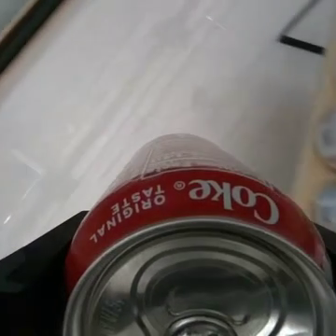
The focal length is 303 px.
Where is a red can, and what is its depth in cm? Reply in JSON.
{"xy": [194, 234], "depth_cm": 6.3}
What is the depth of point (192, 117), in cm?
41.6
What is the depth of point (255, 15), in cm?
43.1
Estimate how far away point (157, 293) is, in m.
0.068
